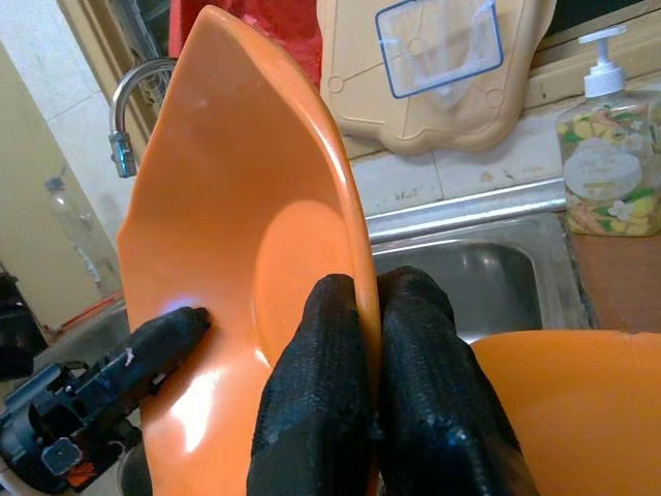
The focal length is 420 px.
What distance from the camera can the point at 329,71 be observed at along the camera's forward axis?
0.560 meters

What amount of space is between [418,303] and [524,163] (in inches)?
19.77

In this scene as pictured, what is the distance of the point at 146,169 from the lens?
0.215 m

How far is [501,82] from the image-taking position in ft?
1.552

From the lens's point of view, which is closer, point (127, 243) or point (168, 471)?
point (168, 471)

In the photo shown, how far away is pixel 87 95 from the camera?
0.766 m

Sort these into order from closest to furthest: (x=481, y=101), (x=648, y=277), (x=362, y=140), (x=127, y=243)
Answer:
(x=127, y=243)
(x=648, y=277)
(x=481, y=101)
(x=362, y=140)

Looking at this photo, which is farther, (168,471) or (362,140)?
(362,140)

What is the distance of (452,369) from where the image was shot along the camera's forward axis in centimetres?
6.2

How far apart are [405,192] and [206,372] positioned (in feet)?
1.403

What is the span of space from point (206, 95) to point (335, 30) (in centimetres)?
43.0

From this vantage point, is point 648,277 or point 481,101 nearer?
point 648,277

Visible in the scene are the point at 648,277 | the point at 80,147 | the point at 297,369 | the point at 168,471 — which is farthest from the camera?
the point at 80,147

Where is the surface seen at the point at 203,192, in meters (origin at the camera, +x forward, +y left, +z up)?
(0.214, 0.065, 0.027)

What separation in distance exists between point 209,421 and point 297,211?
0.396 feet

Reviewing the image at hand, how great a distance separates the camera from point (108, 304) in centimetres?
77.7

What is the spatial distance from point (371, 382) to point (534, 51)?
20.43 inches

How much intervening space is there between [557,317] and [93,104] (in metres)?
0.828

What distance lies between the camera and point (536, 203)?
19.19 inches

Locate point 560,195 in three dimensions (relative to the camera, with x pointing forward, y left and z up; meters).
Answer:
(0.478, -0.268, 0.056)

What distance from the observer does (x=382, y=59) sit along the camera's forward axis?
0.522 metres

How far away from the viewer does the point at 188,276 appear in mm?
239

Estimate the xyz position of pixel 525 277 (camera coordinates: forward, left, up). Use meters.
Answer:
(0.409, -0.194, -0.033)
